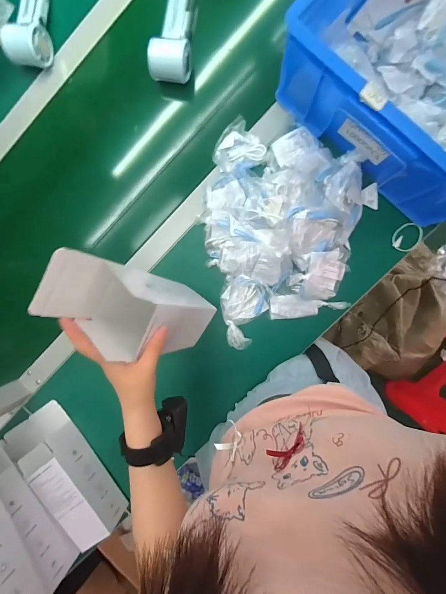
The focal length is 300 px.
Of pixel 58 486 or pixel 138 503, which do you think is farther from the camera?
pixel 58 486

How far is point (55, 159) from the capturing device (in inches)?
24.98

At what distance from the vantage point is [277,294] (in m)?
0.54

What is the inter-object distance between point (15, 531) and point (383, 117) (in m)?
0.75

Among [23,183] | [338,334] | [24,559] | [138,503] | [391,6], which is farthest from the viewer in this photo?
[338,334]

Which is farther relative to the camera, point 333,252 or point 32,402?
point 32,402

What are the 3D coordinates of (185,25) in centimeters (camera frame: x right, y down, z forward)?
(-6.1, -44.6, 49.8)

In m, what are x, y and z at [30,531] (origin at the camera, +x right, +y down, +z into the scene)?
(-0.307, 0.374, 0.475)

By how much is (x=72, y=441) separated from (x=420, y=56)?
0.85 m

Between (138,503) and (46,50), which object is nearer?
(138,503)

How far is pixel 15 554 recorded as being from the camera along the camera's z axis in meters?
0.43

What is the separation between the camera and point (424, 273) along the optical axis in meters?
1.13

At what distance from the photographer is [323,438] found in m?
0.24

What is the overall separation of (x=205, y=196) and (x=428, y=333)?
105.4 cm

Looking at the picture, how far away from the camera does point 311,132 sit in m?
0.51

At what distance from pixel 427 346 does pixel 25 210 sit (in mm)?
1350

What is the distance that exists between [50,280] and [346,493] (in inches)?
11.07

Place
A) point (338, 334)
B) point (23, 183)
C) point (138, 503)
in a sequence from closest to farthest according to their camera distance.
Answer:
point (138, 503) → point (23, 183) → point (338, 334)

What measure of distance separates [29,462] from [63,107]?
0.67 meters

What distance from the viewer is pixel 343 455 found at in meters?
0.21

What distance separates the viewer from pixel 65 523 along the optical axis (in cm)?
51.2

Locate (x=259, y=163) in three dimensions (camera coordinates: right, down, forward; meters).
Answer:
(0.062, -0.227, 0.519)

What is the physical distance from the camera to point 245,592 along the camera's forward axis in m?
0.15
